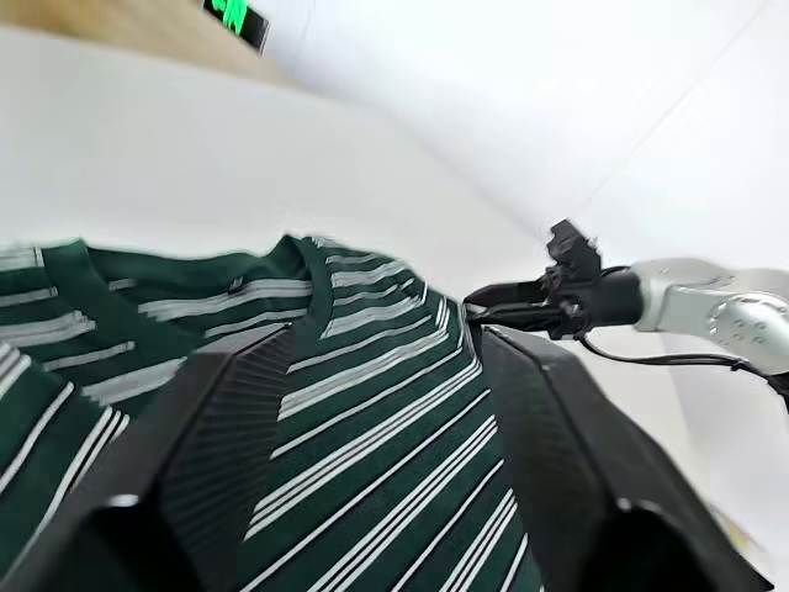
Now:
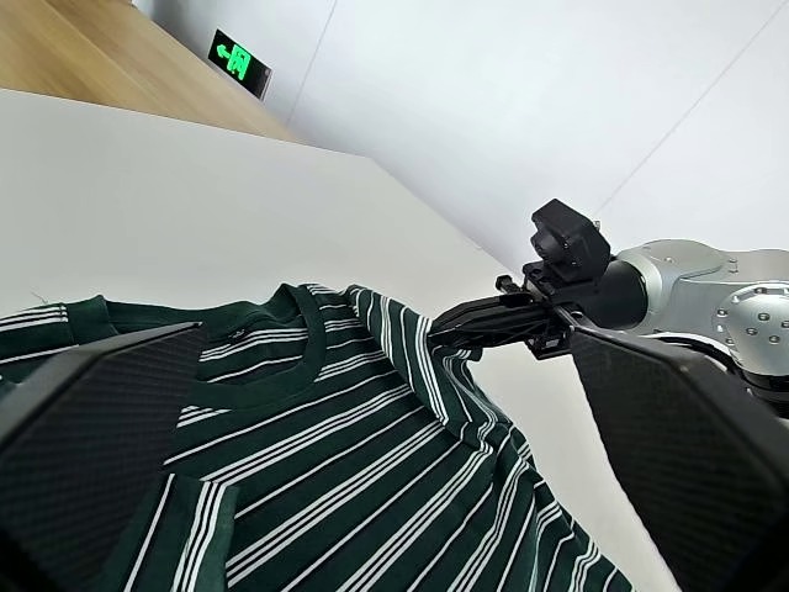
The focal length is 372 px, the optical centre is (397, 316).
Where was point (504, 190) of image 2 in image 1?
[521, 144]
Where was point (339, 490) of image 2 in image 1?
[347, 449]
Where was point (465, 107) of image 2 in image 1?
[479, 53]
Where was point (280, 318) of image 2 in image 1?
[282, 270]
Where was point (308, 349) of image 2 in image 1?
[314, 303]
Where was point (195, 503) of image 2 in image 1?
hidden
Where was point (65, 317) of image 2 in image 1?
[41, 262]
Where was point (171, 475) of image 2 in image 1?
hidden
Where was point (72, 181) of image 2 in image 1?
[52, 122]
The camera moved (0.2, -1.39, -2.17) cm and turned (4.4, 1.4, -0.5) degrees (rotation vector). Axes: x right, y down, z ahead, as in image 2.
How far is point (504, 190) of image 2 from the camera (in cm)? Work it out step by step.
Match in image 1: (521, 144)
Lens distortion: small
With the camera's turn undone = (521, 144) rotated by (-4.4, -1.4, 0.5) degrees = (509, 180)
Disparity in y = 180 - 190 = -10 px
Pixels from centre = 180 - 316 = -136 px
Depth = (focal length × move down - pixels from centre × move ahead) / disparity = (372 × (-1.39) - (-136) × (-2.17)) / (-10) = (-517.08 - 295.12) / (-10) = -812.2 / (-10) = 81.2 cm
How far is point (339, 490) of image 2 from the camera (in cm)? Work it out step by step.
Match in image 1: (347, 449)
Lens distortion: small
With the camera's turn undone = (347, 449) rotated by (-4.4, -1.4, 0.5) degrees = (335, 482)
Disparity in y = 482 - 490 = -8 px, too small to triangulate
Estimated depth ≈ 20.6 cm
